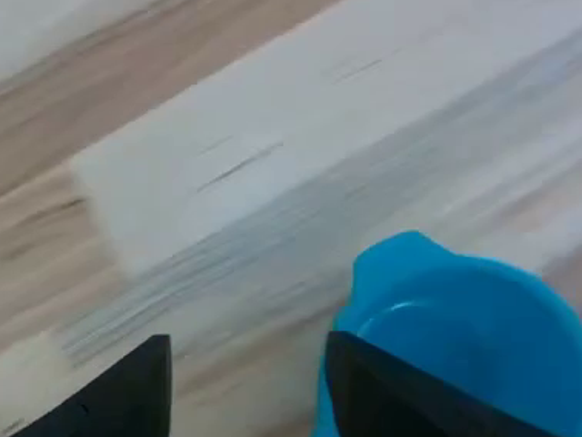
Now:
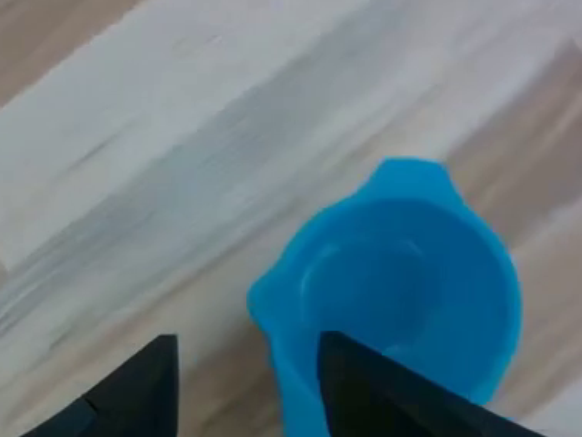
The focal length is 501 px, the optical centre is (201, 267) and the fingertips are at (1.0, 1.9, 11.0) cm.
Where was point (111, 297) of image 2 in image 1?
[230, 323]
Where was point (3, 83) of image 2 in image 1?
[150, 91]
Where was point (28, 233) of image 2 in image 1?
[153, 245]
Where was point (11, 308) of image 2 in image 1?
[129, 318]
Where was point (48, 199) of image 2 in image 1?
[178, 213]
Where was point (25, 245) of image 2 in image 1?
[148, 257]
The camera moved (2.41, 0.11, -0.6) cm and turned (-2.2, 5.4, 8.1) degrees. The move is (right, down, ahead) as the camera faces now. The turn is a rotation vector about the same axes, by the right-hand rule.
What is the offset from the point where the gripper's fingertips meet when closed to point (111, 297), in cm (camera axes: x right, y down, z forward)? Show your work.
Match in image 1: (230, 323)
Lens distortion: small
With the camera's turn undone = (230, 323) rotated by (2.2, -5.4, -8.1) degrees = (189, 302)
Parallax in x = 189 - 111 = 78 px
Pixels from centre = 189 - 201 = -12 px
Depth = (focal length · move right - pixels from centre · move ahead) / parallax = (501 · 2.41 - (-12) · (-0.6)) / 78 = (1207.41 - 7.2) / 78 = 1200.21 / 78 = 15.4 cm
Right of the camera = (x - centre x) · depth / focal length = (111 - 201) · 15.4 / 501 = -2.8 cm
Down from the camera = (y - centre y) · depth / focal length = (297 - 267) · 15.4 / 501 = 0.9 cm
Offset = (right, down, depth) - fingertips = (-2.8, 0.9, 15.4) - (1.0, 1.9, 11.0) = (-3.8, -1.0, 4.4) cm
Would the fingertips close on that exact spot? no
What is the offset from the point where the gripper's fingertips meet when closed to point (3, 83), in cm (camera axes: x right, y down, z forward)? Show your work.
Match in image 1: (150, 91)
Lens distortion: small
With the camera's turn undone = (150, 91) rotated by (2.2, -5.4, -8.1) degrees = (74, 79)
Parallax in x = 74 - 3 = 71 px
Pixels from centre = 74 - 201 = -127 px
Depth = (focal length · move right - pixels from centre · move ahead) / parallax = (501 · 2.41 - (-127) · (-0.6)) / 71 = (1207.41 - 76.2) / 71 = 1131.21 / 71 = 15.9 cm
Right of the camera = (x - centre x) · depth / focal length = (3 - 201) · 15.9 / 501 = -6.3 cm
Down from the camera = (y - centre y) · depth / focal length = (83 - 267) · 15.9 / 501 = -5.8 cm
Offset = (right, down, depth) - fingertips = (-6.3, -5.8, 15.9) - (1.0, 1.9, 11.0) = (-7.3, -7.7, 4.9) cm
Would the fingertips close on that exact spot? no
